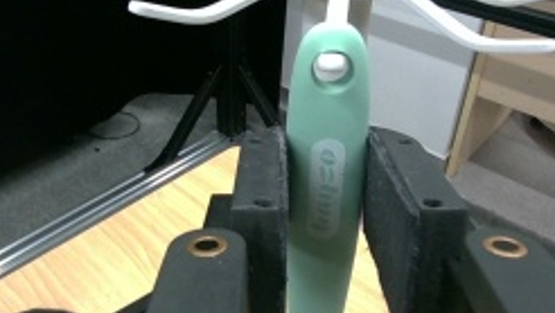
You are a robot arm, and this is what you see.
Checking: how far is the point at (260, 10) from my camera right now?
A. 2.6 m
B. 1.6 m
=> B
